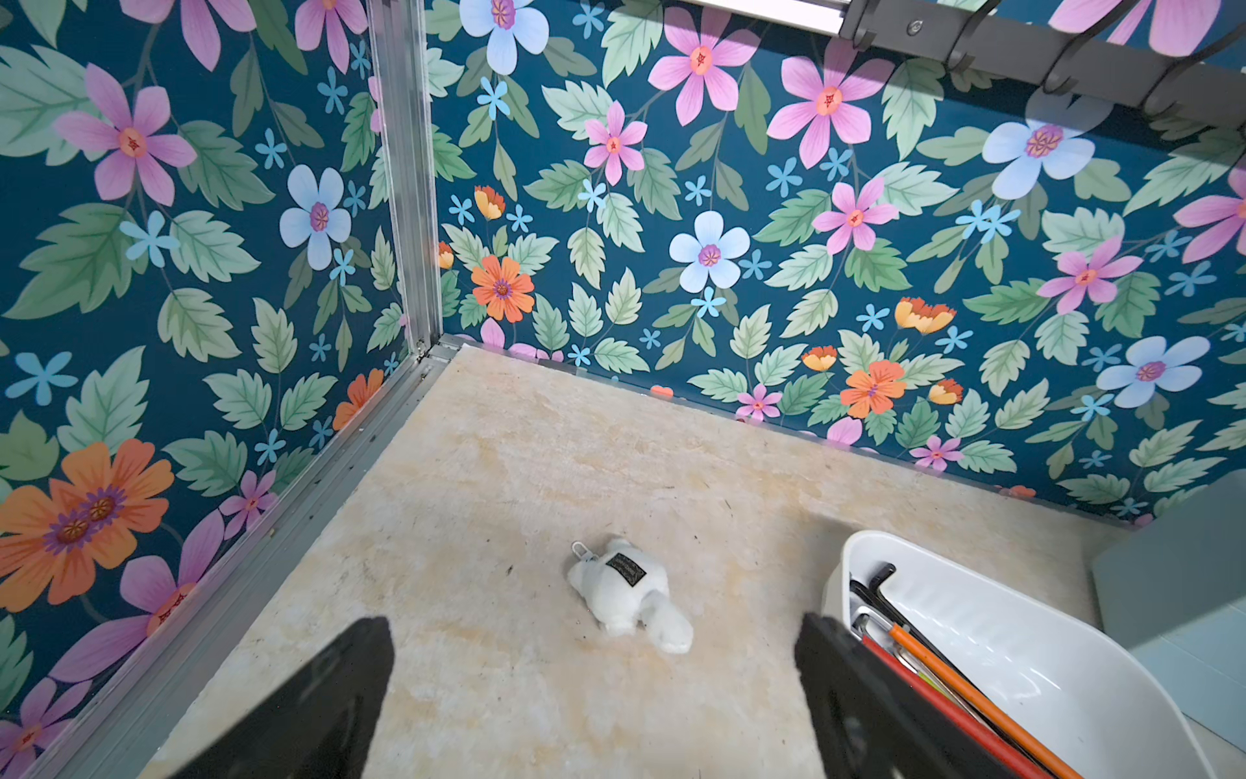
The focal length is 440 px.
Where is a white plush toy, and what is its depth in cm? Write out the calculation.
Location: (620, 580)
Edges: (598, 621), (666, 571)
Size in the image = √((666 - 598)² + (621 - 571)²) = 84 px
Real size ≈ 6.4 cm
Depth = focal length · real size / size in the image = 440 · 6.4 / 84 = 33.5 cm
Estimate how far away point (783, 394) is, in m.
0.579
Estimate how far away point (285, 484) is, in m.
0.445
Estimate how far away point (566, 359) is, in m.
0.613
